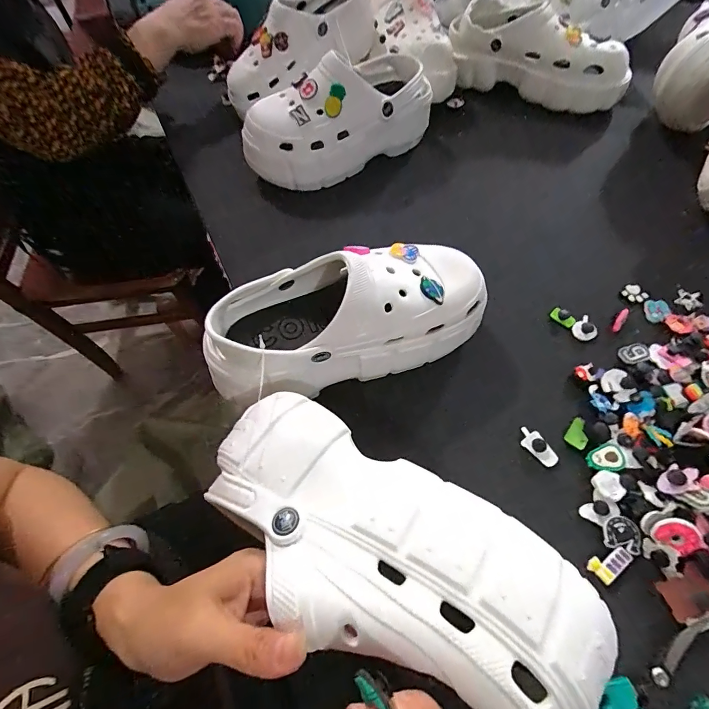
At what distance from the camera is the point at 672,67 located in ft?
1.534

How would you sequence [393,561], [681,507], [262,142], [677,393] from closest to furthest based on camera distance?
[393,561] → [681,507] → [677,393] → [262,142]

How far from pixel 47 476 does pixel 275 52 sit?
539mm

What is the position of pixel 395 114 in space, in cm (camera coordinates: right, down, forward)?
(5.0, -29.3, 47.9)

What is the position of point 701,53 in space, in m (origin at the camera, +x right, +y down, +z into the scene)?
(0.389, -0.337, 0.439)

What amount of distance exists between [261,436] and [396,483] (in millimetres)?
93

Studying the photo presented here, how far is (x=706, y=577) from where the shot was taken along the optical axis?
0.270 metres

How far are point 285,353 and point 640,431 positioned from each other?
29.9cm

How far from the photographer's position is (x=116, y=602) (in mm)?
226

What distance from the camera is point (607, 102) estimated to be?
54.6 centimetres

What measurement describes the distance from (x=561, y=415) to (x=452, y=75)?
48.5 cm

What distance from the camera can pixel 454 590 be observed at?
18.8 cm

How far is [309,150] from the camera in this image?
466mm

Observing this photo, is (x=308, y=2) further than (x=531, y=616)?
Yes

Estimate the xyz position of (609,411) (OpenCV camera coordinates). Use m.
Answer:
(0.220, 0.049, 0.339)

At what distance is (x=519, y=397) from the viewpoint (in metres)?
0.350

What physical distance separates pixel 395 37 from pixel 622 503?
625 millimetres

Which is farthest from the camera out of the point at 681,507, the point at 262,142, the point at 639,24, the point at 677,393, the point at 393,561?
the point at 639,24

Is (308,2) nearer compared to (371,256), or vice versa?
(371,256)

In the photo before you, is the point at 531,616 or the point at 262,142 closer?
the point at 531,616

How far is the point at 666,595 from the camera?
27.0cm

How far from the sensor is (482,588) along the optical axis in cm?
18.5

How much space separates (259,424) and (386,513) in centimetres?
10.4
